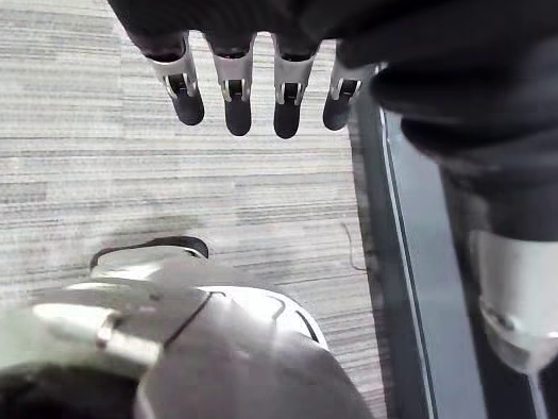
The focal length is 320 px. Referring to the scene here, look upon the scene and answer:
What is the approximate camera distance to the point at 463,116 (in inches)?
2.40

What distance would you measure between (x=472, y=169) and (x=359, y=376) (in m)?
0.673

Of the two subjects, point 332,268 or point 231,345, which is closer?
point 231,345

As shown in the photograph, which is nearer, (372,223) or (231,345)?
(231,345)

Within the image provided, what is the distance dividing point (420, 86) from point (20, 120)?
0.675 metres

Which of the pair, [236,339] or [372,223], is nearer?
[236,339]

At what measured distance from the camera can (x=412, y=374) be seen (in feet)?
1.818

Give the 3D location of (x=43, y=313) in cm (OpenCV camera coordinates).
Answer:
(-10.1, 4.4, 13.8)

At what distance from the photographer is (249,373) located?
11.4 centimetres

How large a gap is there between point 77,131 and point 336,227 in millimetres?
515

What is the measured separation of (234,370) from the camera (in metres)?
0.112

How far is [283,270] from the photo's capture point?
629mm

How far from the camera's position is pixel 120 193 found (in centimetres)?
56.7

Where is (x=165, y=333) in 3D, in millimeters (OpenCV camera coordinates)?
(-43, 47, 124)

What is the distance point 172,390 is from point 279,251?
535mm

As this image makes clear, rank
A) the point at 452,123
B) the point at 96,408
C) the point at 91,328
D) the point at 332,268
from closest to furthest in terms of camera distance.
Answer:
the point at 452,123 → the point at 96,408 → the point at 91,328 → the point at 332,268

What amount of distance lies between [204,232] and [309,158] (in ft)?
0.863

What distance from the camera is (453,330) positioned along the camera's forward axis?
0.540 metres

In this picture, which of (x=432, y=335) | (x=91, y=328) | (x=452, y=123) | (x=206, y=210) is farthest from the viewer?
(x=206, y=210)

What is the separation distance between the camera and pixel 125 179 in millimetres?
572

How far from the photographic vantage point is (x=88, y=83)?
57.5 cm

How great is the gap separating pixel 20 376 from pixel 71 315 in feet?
0.107

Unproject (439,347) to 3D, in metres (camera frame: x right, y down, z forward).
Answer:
(0.260, 0.222, 0.528)
